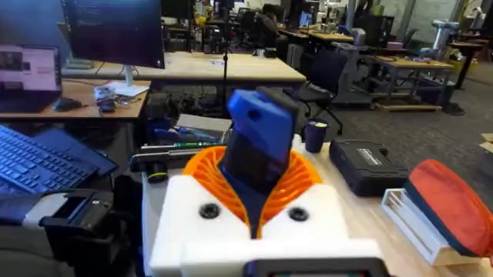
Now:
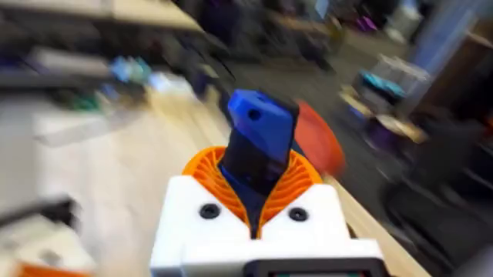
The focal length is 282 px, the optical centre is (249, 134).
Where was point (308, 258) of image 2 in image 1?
on the gripper
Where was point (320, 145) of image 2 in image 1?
[464, 215]
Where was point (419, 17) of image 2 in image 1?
out of view
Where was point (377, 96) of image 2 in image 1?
out of view
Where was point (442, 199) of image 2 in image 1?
out of view
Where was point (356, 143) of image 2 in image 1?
out of view
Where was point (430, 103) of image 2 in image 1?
out of view
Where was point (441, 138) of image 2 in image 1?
out of view
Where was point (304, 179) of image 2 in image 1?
on the gripper
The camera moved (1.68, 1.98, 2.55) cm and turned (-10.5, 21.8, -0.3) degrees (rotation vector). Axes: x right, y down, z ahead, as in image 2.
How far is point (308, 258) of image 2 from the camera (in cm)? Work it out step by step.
Match in image 1: it moves with the camera, so can't triangulate
Estimated depth ≈ 9.2 cm
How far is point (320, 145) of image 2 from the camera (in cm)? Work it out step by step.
Match in image 1: (464, 215)
Lens distortion: small
Corrected for the turn = (464, 215) rotated by (10.5, -21.8, 0.3) degrees = (323, 152)
Shift in y = 152 - 145 = 7 px, too small to triangulate
Estimated depth ≈ 63.5 cm
